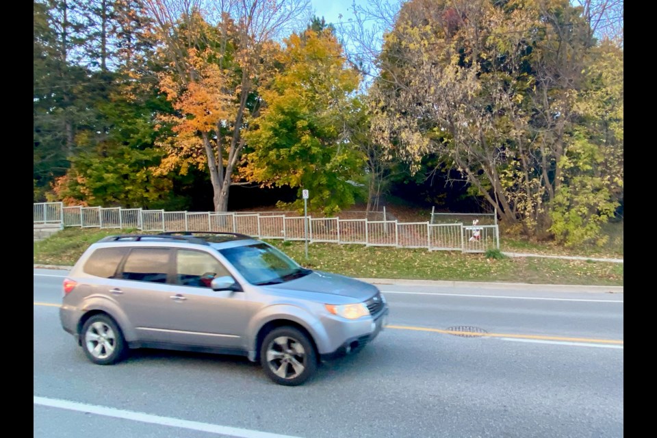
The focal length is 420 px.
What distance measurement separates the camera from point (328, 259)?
623 inches

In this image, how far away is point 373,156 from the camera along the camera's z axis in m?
22.9

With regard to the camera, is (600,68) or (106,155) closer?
(600,68)

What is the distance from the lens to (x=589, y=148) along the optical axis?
15.8 m

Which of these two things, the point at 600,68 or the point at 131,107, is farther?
the point at 131,107

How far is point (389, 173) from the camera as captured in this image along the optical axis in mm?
26234

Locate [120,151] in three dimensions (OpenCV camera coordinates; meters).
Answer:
(-13.04, -4.22, 26.52)

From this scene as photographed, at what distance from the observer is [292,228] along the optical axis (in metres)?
18.7

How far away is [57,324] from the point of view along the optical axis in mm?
7566

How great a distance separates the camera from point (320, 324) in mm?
4625

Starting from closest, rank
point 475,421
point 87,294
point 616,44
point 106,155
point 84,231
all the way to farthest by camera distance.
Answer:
point 475,421 → point 87,294 → point 616,44 → point 84,231 → point 106,155

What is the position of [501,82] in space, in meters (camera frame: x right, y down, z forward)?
(7.19, -5.66, 17.56)

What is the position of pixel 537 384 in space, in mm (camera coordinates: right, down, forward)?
(2310, 1833, 4680)

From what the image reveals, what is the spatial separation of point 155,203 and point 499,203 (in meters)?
22.2

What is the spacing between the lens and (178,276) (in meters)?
5.34

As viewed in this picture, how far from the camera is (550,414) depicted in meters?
4.00

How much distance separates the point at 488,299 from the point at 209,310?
7151mm

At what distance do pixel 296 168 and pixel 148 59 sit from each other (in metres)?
12.7

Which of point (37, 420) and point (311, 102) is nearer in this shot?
point (37, 420)

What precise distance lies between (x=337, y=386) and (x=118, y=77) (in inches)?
1099

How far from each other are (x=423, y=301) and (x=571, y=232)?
33.9ft

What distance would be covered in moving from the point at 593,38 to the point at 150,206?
26.6 meters

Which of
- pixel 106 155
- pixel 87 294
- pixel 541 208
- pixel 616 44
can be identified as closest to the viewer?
pixel 87 294
